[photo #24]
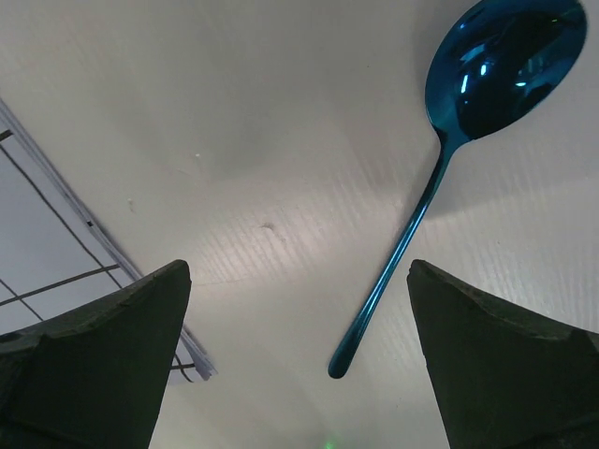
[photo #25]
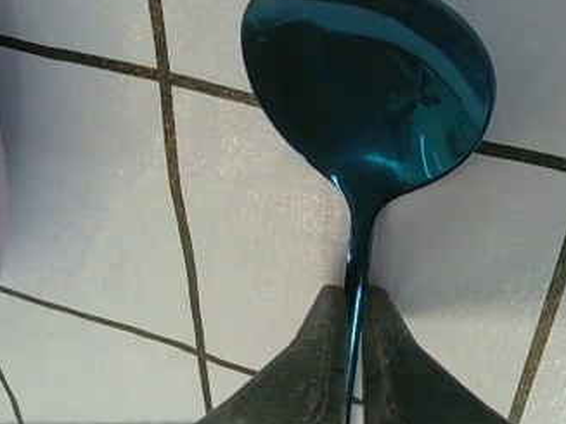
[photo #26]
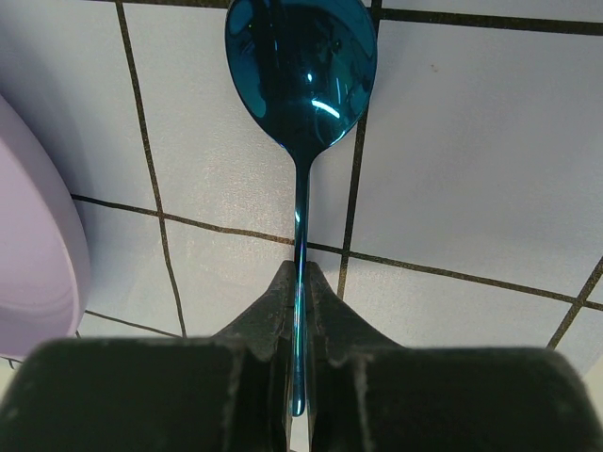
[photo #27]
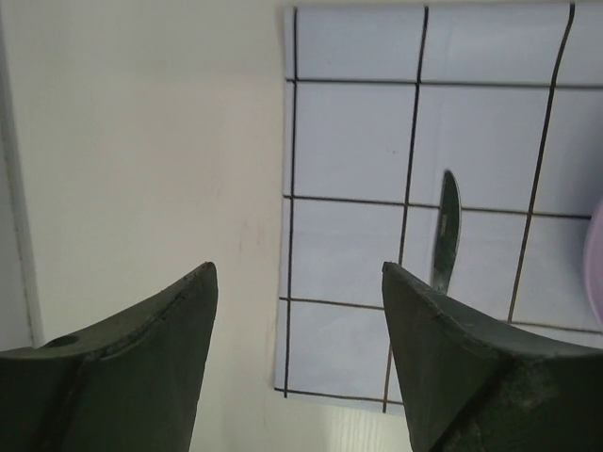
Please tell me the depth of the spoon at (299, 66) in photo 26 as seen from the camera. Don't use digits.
four inches
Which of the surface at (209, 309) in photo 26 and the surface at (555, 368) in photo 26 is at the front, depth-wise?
the surface at (555, 368) in photo 26
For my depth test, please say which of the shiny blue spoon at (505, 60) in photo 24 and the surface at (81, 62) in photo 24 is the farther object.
the surface at (81, 62) in photo 24
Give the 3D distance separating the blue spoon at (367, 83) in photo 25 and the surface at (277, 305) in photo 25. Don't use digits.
three inches
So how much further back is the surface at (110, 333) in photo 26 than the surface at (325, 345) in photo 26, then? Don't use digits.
six inches
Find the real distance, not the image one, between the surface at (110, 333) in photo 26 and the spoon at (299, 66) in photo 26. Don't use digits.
eight inches
